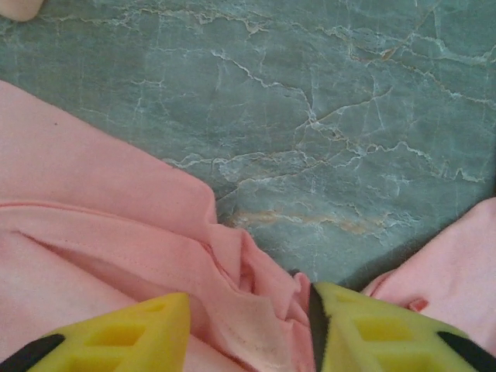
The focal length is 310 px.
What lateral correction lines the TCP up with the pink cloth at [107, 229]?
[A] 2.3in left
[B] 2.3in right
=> A
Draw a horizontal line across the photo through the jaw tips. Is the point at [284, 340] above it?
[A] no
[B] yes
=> A
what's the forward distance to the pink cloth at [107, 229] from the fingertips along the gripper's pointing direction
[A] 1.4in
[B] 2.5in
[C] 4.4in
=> A
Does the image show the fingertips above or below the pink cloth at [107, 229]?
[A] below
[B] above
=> A
